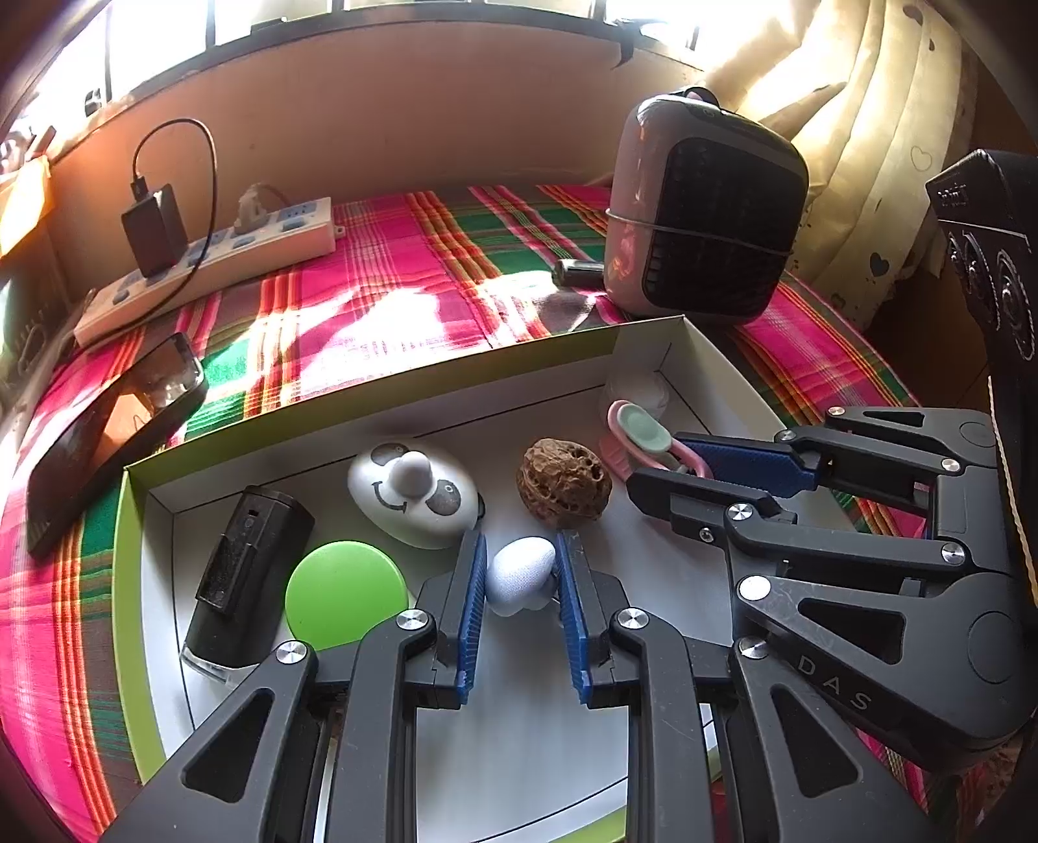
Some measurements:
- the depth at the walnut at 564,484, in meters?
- About 0.12 meters.
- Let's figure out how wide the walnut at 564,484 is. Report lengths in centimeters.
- About 3 centimeters.
